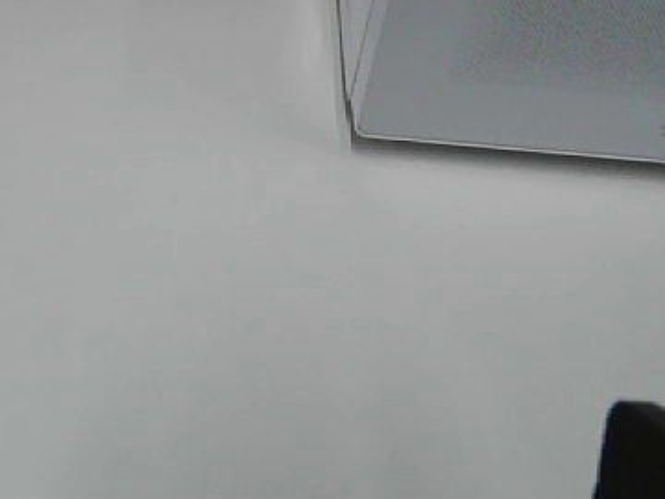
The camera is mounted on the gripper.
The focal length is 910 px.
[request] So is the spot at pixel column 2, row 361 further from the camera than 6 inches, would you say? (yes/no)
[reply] Yes.
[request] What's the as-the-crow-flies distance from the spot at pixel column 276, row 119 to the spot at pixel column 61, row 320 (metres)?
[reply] 0.191 metres.
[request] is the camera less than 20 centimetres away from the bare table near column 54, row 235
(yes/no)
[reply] No.
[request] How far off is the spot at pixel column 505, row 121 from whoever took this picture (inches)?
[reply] 20.4 inches.
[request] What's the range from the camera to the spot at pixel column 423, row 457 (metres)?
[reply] 0.402 metres.
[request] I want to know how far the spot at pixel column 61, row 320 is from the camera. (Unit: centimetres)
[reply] 41.7 centimetres.
